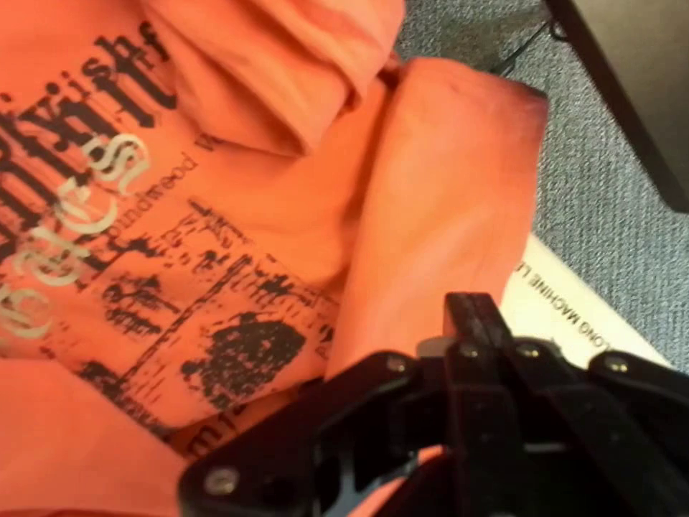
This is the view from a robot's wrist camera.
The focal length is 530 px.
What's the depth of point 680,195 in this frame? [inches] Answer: 8.6 inches.
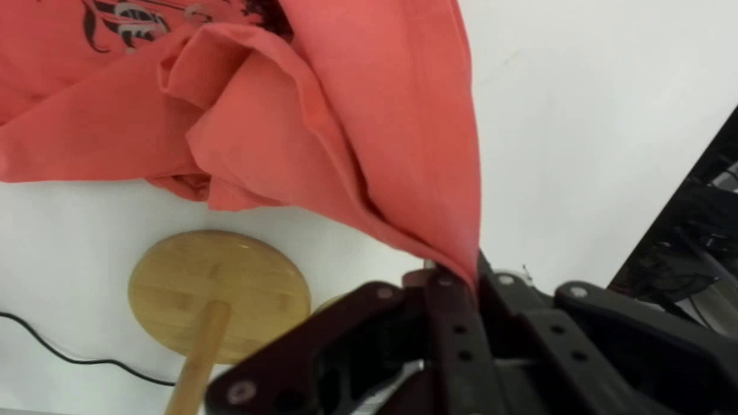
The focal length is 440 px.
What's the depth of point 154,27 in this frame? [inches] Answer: 10.2 inches.
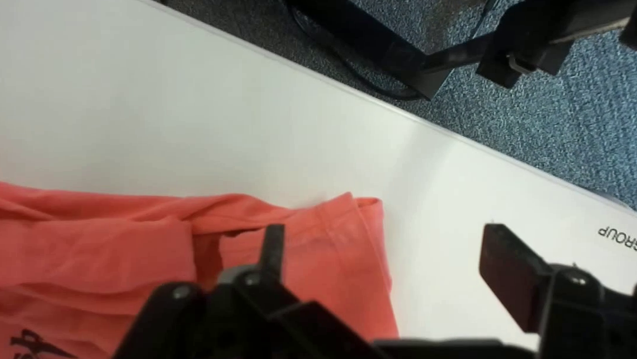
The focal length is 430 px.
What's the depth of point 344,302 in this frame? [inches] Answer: 8.9 inches.
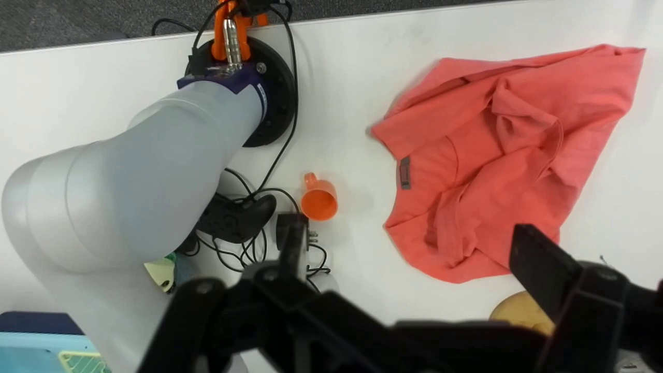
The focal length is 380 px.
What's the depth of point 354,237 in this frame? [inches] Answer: 26.0 inches.
